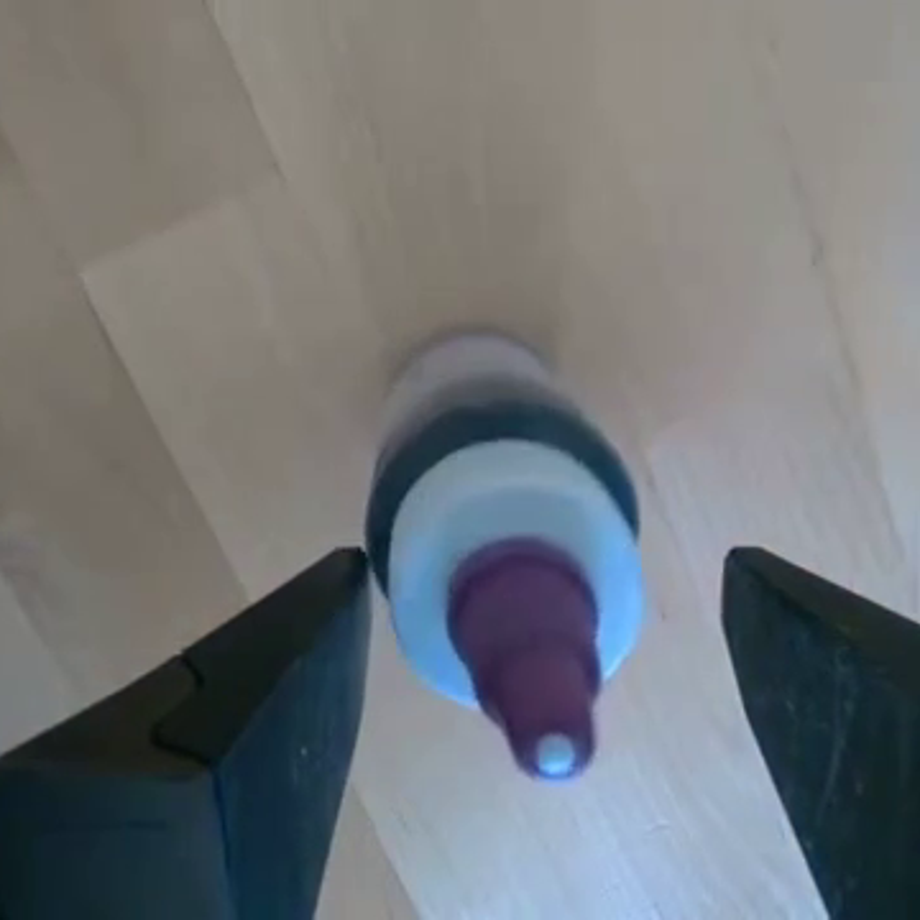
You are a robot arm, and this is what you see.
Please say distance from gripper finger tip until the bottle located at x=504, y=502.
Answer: 0.9 inches
